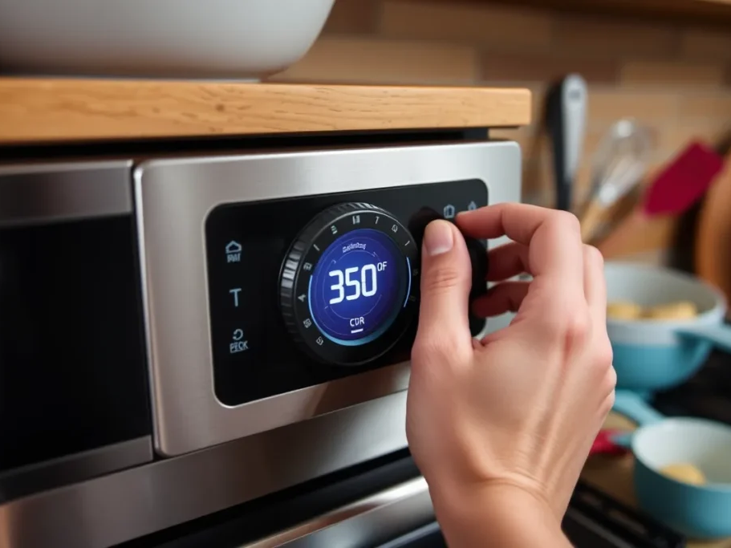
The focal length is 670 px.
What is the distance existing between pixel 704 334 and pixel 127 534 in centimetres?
69

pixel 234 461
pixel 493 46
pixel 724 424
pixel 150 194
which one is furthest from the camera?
pixel 493 46

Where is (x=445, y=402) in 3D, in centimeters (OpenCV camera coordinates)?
(5, 8, 41)

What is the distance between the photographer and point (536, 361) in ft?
1.34

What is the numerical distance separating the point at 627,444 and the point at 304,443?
44cm

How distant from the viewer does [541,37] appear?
3.26ft

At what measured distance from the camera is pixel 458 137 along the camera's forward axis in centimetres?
51

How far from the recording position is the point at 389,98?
0.43 metres

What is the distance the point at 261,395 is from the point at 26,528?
0.47 ft

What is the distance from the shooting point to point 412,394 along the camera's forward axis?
43cm

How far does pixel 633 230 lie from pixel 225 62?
0.96 m

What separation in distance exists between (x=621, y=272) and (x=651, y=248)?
0.72 ft

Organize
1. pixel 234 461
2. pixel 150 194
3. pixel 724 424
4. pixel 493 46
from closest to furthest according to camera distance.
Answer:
pixel 150 194, pixel 234 461, pixel 724 424, pixel 493 46

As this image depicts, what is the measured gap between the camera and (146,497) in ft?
1.28

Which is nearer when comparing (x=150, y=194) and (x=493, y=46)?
(x=150, y=194)

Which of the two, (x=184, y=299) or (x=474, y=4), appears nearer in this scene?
(x=184, y=299)

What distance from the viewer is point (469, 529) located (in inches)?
15.5

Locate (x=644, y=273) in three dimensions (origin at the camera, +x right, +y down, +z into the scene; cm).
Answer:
(44, 0, 108)

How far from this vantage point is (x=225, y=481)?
16.5 inches

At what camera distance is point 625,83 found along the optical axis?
114 cm

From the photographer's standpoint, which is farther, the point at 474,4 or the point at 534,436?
the point at 474,4

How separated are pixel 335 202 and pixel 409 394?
5.2 inches

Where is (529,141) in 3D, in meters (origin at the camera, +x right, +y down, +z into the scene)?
(0.25, -0.20, 1.02)
